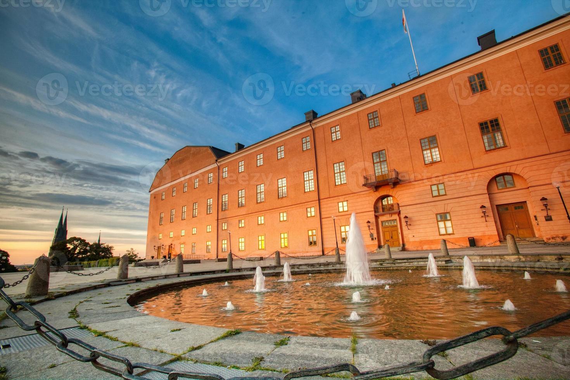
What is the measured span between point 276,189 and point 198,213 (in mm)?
16178

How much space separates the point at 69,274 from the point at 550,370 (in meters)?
26.2

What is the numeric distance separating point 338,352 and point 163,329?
2.95m

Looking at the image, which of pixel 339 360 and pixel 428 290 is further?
pixel 428 290

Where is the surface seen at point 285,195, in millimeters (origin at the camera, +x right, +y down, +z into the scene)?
(24, 688, 31188)

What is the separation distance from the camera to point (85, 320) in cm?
483

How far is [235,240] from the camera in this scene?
35.2 m

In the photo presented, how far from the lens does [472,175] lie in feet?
65.6

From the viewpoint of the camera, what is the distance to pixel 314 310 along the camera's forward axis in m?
6.26

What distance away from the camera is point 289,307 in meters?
6.77

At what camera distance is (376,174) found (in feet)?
80.3

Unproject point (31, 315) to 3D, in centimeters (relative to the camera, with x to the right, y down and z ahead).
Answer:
(-550, 273, 552)

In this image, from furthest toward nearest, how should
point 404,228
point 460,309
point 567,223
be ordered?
1. point 404,228
2. point 567,223
3. point 460,309

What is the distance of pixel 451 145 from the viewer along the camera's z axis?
69.6 ft

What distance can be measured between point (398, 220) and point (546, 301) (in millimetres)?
18164

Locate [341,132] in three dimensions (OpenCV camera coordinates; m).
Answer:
(6.17, -6.21, 27.69)

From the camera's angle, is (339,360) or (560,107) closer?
(339,360)

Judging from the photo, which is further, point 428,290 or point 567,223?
point 567,223

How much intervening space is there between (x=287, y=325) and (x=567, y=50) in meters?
26.6

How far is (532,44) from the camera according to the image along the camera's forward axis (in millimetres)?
19016

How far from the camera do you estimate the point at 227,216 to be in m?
37.0

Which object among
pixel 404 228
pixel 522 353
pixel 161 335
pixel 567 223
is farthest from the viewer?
pixel 404 228

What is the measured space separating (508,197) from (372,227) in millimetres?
10150
